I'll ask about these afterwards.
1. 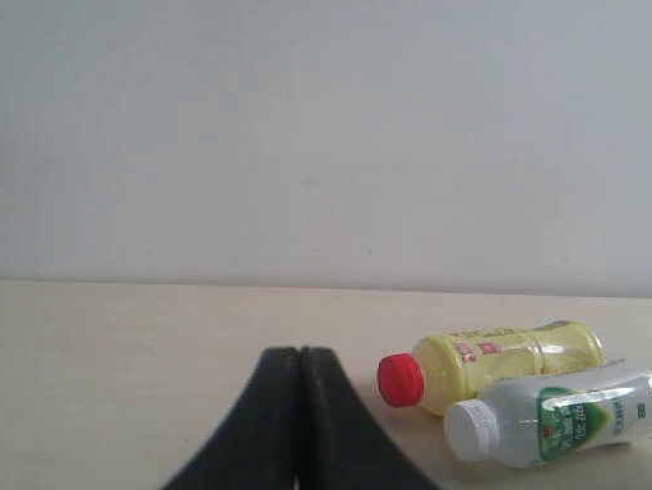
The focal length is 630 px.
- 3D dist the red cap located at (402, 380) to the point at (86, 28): 43 centimetres
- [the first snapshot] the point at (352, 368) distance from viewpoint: 58 centimetres
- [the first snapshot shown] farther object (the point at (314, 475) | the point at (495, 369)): the point at (495, 369)
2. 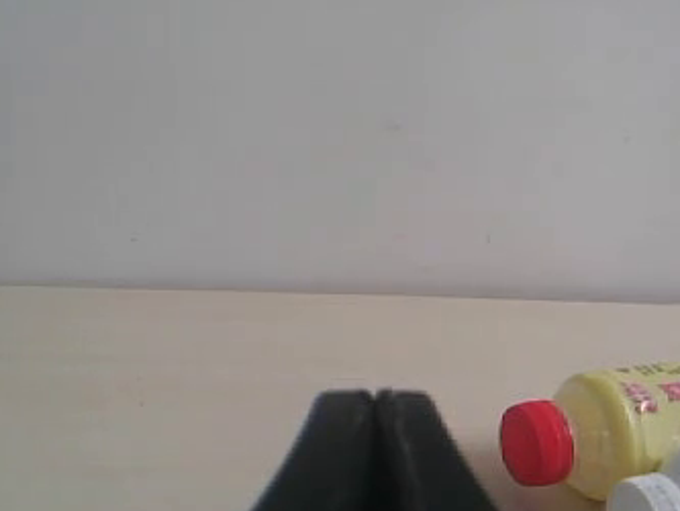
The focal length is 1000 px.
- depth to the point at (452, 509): 9 centimetres
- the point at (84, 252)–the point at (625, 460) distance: 39 centimetres
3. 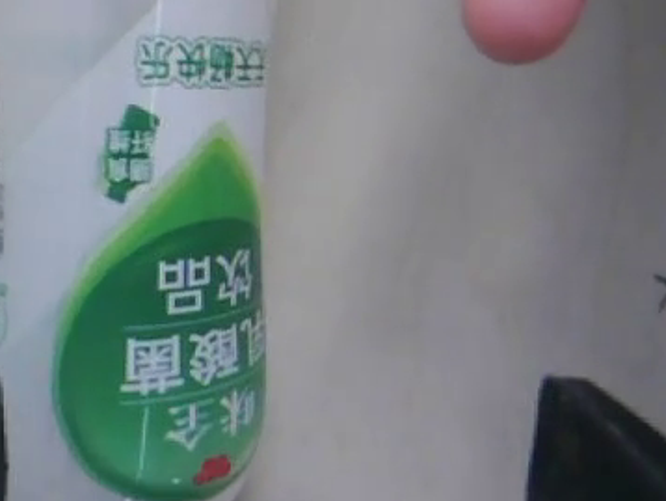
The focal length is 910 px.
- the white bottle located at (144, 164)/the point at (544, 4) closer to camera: the point at (544, 4)
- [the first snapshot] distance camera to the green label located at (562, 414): 46 centimetres
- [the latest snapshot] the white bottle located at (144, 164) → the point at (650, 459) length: 9 centimetres
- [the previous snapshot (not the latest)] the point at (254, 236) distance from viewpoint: 71 centimetres
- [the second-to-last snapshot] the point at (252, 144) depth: 68 centimetres
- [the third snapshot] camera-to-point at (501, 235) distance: 19 centimetres
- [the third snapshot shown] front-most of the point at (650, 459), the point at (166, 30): the point at (650, 459)
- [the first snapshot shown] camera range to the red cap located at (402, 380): 50 centimetres
